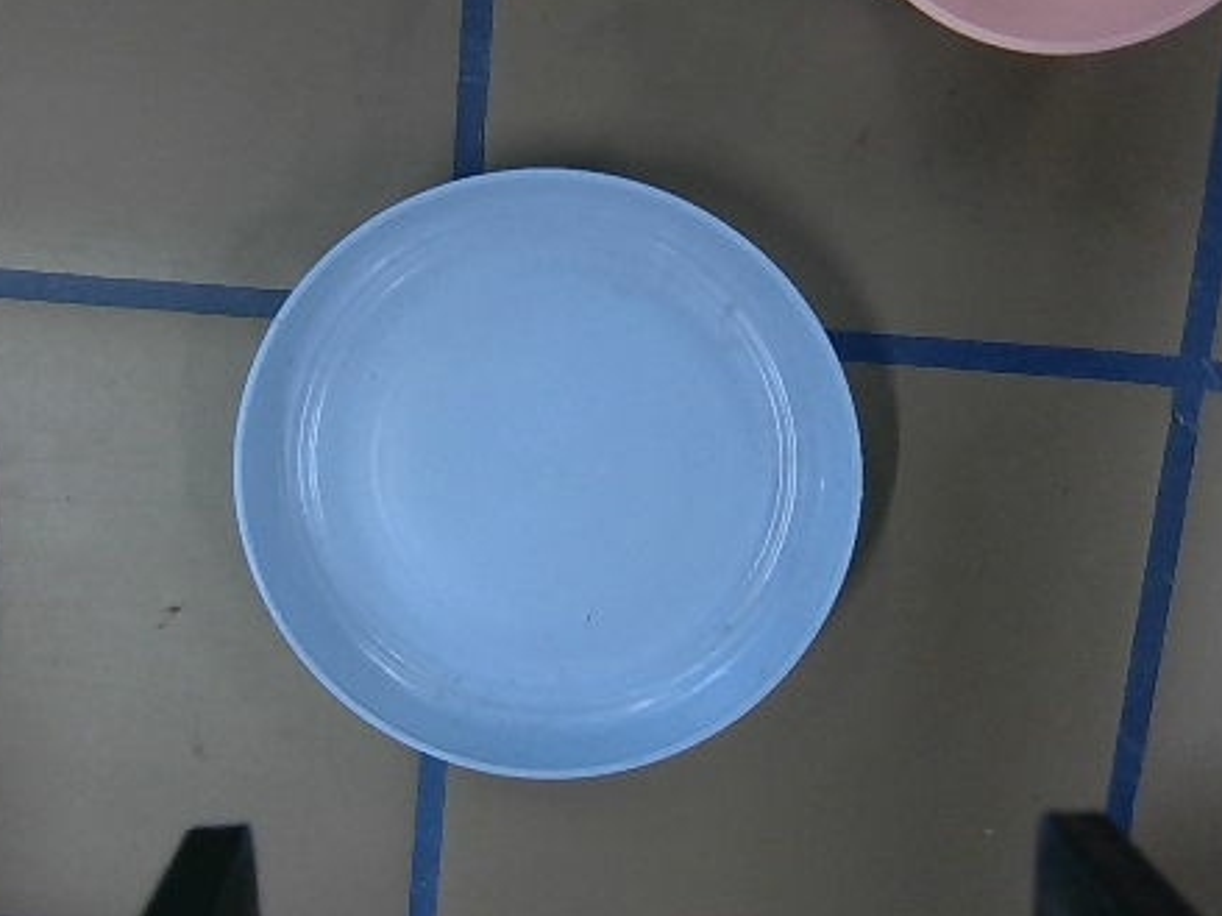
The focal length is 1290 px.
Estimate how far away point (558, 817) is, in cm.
46.1
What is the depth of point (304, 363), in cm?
42.1
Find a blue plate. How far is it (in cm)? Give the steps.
Location: (546, 446)
Edge pixels: (237, 473), (858, 473)
Size in the image = 858 - 237 = 621 px
Actual size: about 20.1 cm
Depth = focal length * actual size / size in the image = 1290 * 20.1 / 621 = 41.8 cm
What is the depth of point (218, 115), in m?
0.426
